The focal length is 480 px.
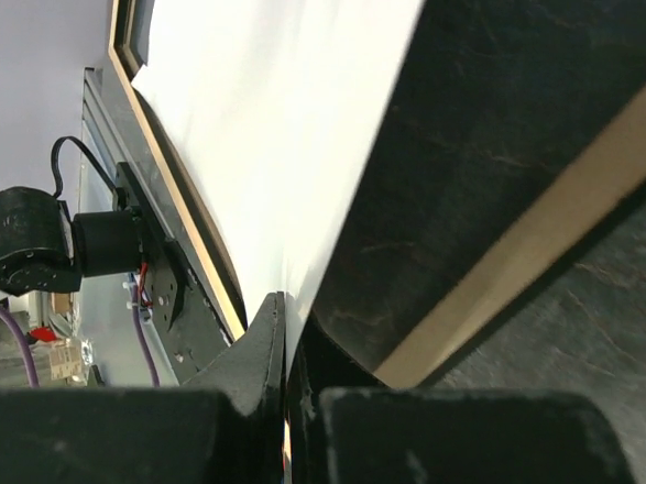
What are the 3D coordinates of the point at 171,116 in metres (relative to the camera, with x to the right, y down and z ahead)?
(-0.124, -0.102, 0.379)

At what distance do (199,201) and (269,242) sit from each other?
9.5 centimetres

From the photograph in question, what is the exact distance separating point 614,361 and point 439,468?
13.7cm

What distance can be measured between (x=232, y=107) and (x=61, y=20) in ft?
1.425

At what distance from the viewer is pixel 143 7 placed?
1.317ft

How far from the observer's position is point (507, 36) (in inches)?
6.22

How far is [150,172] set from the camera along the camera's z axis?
1.479 ft

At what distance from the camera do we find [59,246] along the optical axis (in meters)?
0.384

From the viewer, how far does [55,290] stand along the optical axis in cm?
41.1

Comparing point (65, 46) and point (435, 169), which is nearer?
point (435, 169)

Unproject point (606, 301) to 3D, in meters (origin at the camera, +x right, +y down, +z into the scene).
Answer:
(0.082, 0.018, 0.143)

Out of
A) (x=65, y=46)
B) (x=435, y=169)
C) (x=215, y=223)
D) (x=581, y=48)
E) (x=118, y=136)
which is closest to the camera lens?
(x=581, y=48)

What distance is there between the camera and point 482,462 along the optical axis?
0.031 m

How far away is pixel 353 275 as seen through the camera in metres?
0.231

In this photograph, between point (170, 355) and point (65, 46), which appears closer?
point (170, 355)

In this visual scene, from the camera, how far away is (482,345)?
178 mm

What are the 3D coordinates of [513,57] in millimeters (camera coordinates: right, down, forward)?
(61, -59, 157)

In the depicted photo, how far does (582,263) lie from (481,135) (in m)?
0.054

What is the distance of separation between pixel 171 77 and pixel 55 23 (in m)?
0.328

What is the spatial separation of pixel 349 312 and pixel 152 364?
13.13 inches

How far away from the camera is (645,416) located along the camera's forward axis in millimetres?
138

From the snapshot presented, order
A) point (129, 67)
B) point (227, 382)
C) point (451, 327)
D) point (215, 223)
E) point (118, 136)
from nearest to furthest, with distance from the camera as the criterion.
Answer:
point (227, 382), point (451, 327), point (215, 223), point (129, 67), point (118, 136)

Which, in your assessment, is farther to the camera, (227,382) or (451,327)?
(451,327)
